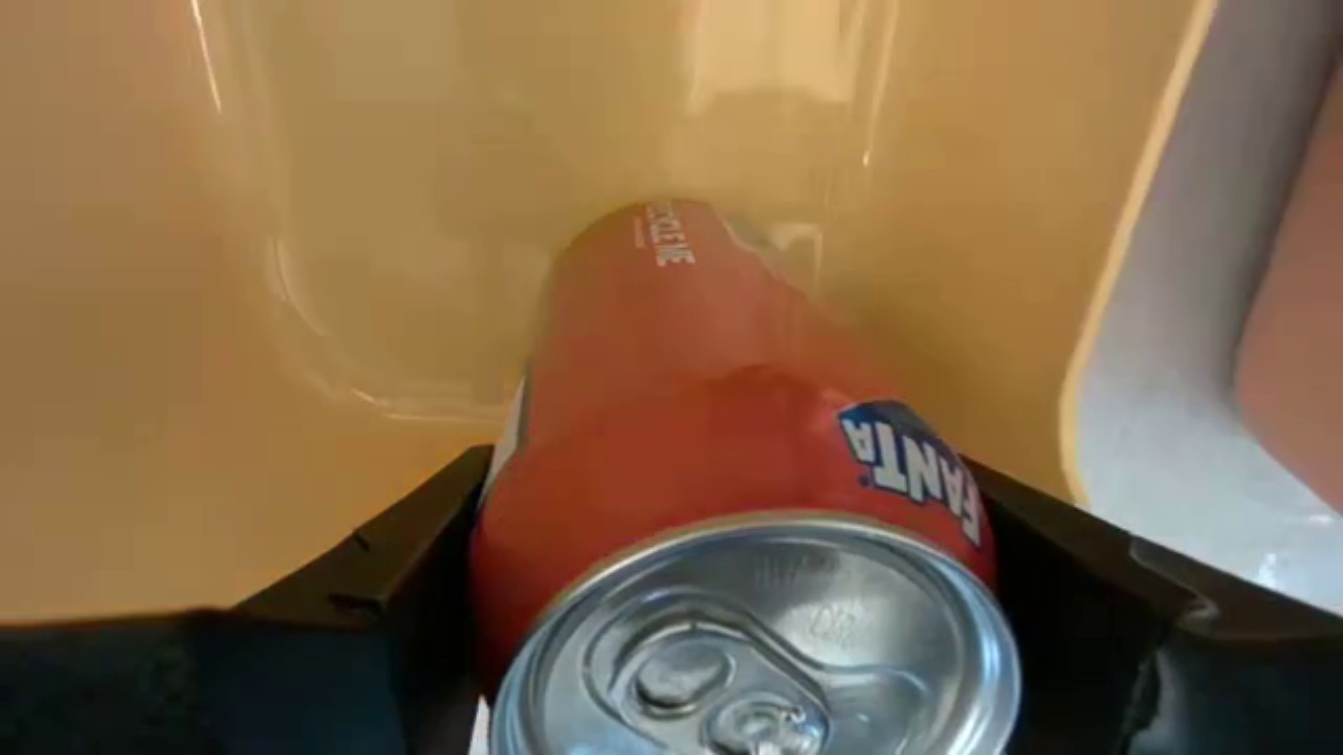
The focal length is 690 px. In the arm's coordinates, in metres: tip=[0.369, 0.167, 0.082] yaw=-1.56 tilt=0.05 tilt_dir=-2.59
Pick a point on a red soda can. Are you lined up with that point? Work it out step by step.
Red soda can: pixel (735, 527)
Going straight down, the gripper lands at: (739, 496)
Error right in the picture: about -0.007 m
Error up in the picture: about 0.025 m, after correcting for the viewing angle (in raw pixels, the point is below the landing spot)
Picture right, in the arm's axes = (cos(yaw), sin(yaw)) = (cos(-1.56), sin(-1.56)) = (0.011, -1.000)
Picture up, in the arm's axes = (-sin(yaw), cos(yaw)) = (1.000, 0.011)
Move = error right * picture right + error up * picture up = -0.007 * (0.011, -1.000) + 0.025 * (1.000, 0.011) = (0.025, 0.007) m
New position = tip + move = (0.369, 0.167) + (0.025, 0.007) = (0.394, 0.174) m
Length of the move = sqrt(0.025^2 + 0.007^2) = 0.026 m
Lined up (within 0.02 m)? 0.026 >= 0.02, so no
